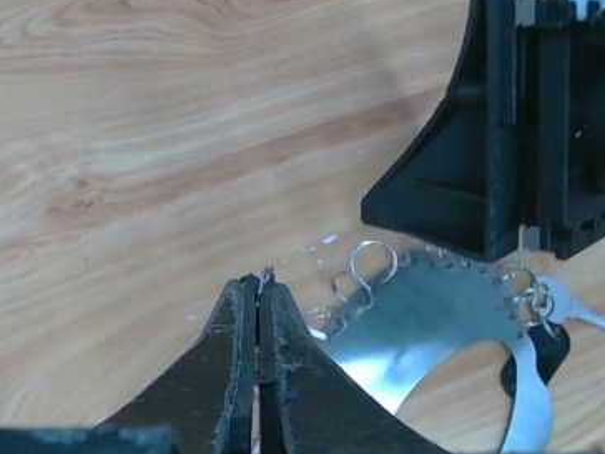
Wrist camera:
Input: depth of point (349, 20)
A. 41.5 cm
B. 19.4 cm
C. 88.7 cm
Output: A
Input: depth of point (462, 411)
A. 56.6 cm
B. 34.9 cm
Output: B
Input: depth of point (211, 44)
A. 19.7 cm
B. 38.8 cm
Output: B
Input: depth of point (369, 102)
A. 39.8 cm
B. 71.6 cm
C. 22.1 cm
Output: A
Input: depth of point (313, 439)
A. 7.5 cm
B. 3.9 cm
C. 14.7 cm
Output: A
Input: depth of point (223, 70)
A. 82.8 cm
B. 38.4 cm
Output: B
Input: Report the point-to-point distance between point (349, 20) and point (211, 44).
A. 17.8 cm
B. 1.8 cm
C. 8.3 cm
D. 3.9 cm
Output: C
